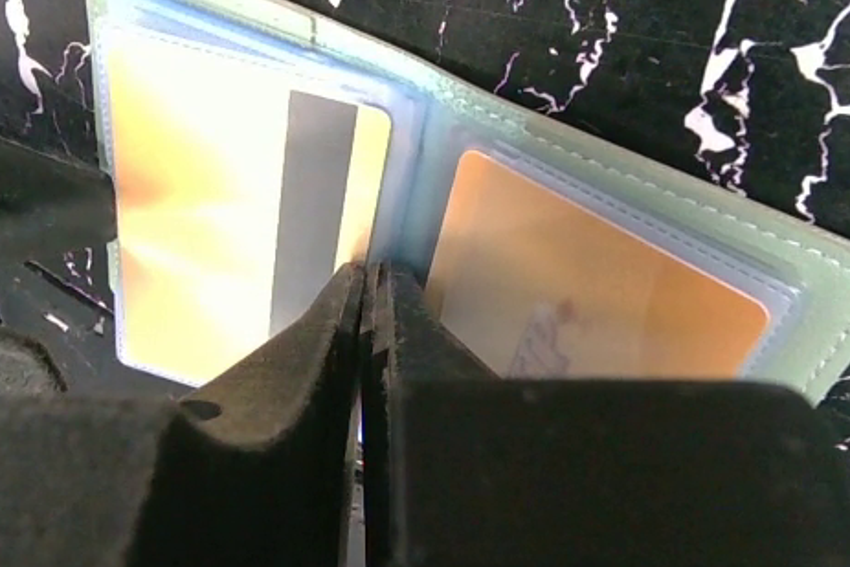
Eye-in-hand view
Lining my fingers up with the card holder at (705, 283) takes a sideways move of 57 millimetres right.
